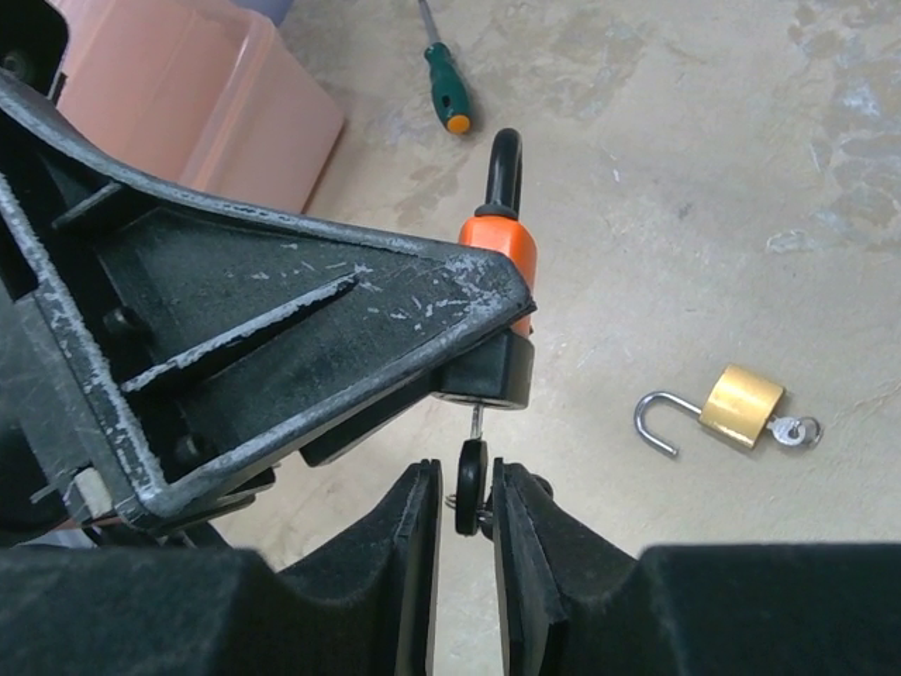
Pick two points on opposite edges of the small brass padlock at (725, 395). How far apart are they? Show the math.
True span ≈ 3.6 cm
Edge pixels: (724, 371), (729, 438)
Span in pixels = √((729 - 724)² + (438 - 371)²) = 67 px
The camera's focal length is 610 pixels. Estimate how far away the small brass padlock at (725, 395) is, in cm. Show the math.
Distance = focal length × true span / span in pixels = 610 × 3.6 / 67 = 32.8 cm
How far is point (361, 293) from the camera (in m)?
0.126
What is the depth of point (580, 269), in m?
0.395
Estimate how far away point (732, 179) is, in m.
0.362
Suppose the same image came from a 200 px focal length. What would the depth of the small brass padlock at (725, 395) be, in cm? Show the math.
Distance = focal length × true span / span in pixels = 200 × 3.6 / 67 = 10.7 cm
